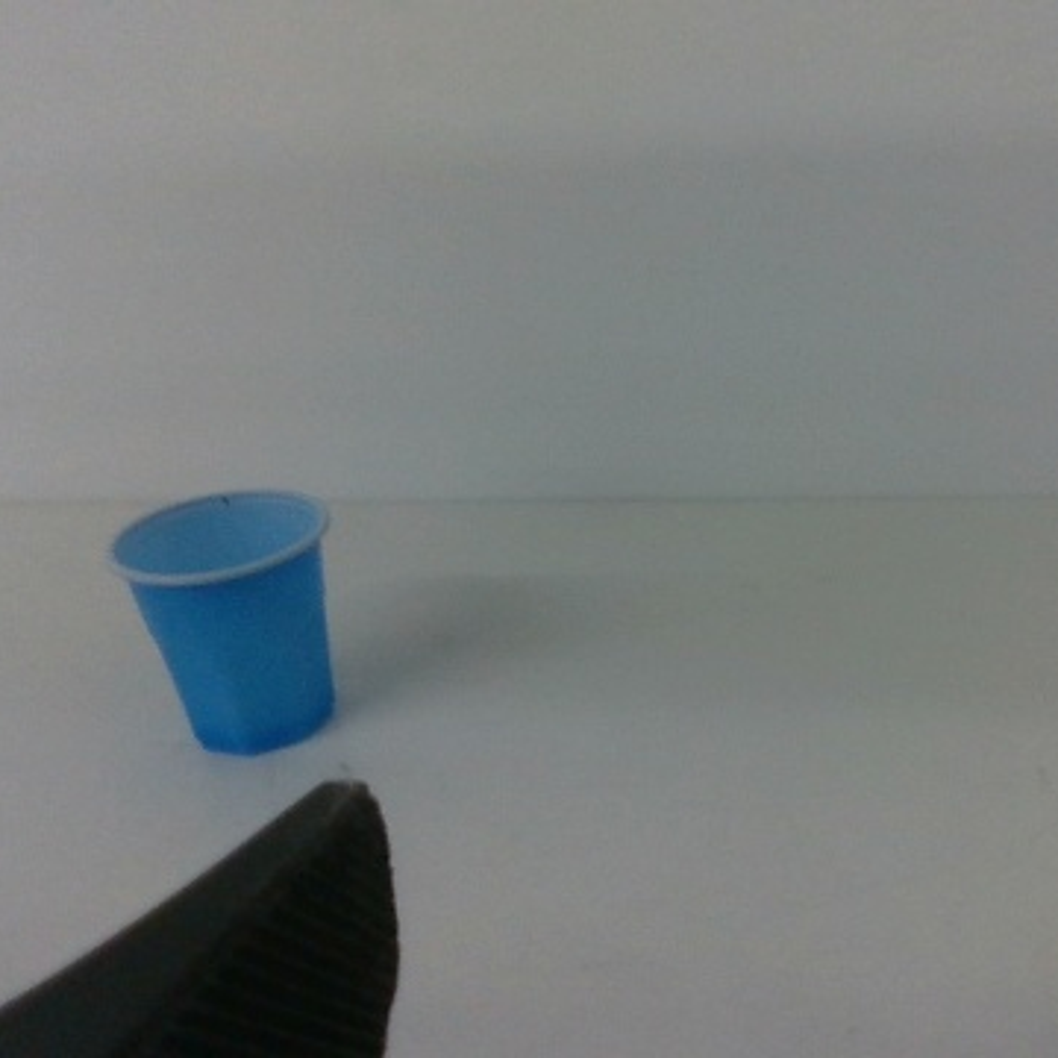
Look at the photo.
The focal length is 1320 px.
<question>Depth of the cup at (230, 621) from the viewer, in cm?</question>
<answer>44.3 cm</answer>
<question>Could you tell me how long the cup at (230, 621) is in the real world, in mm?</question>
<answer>95 mm</answer>
